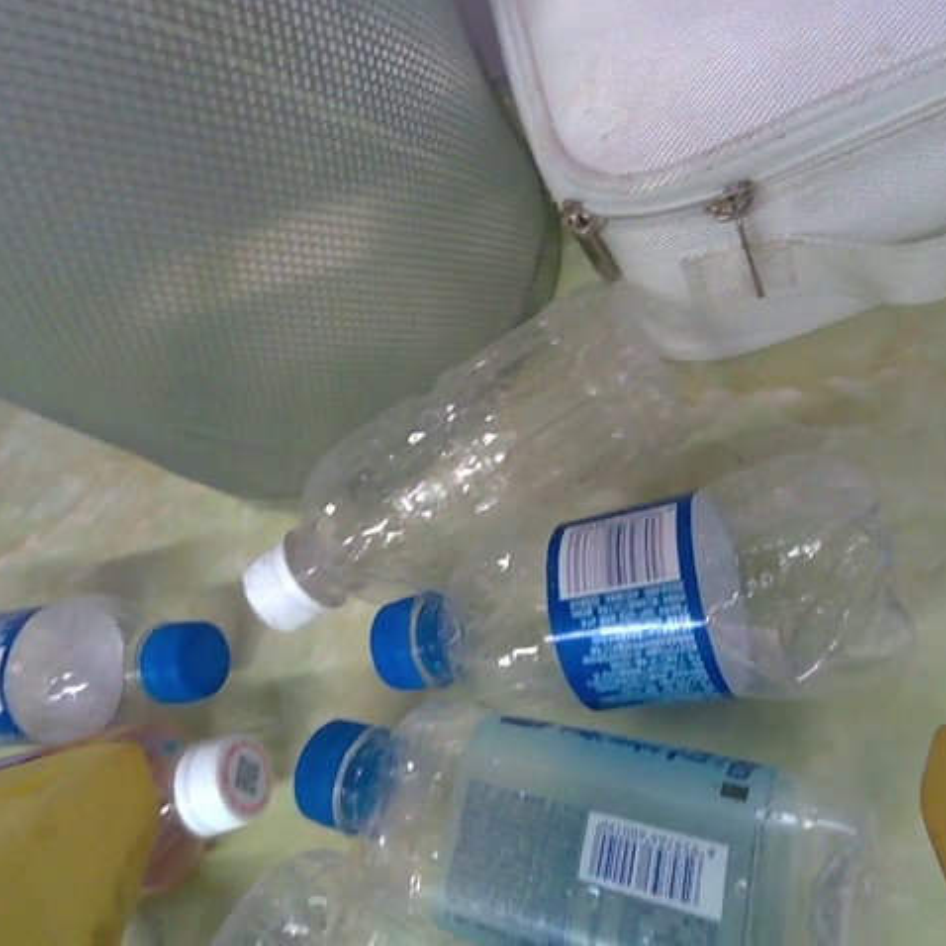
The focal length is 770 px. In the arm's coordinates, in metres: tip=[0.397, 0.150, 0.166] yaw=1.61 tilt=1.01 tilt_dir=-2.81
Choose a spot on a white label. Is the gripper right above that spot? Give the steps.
White label: pixel (667, 867)
Going straight down, the gripper lands at: (718, 826)
Error right in the picture ~ -0.012 m
Error up in the picture ~ -0.008 m
Picture right, in the arm's axes = (cos(yaw), sin(yaw)) = (cos(1.61), sin(1.61)) = (-0.039, 0.999)
Picture up, in the arm's axes = (-sin(yaw), cos(yaw)) = (-0.999, -0.039)
Move = error right * picture right + error up * picture up = -0.012 * (-0.039, 0.999) + (-0.008) * (-0.999, -0.039) = (0.008, -0.012) m
Goal = tip + move = (0.397, 0.150) + (0.008, -0.012) = (0.405, 0.138) m
Length of the move = sqrt(0.008**2 + (-0.012)**2) = 0.014 m
Lined up (within 0.02 m)? 0.014 < 0.02, so yes
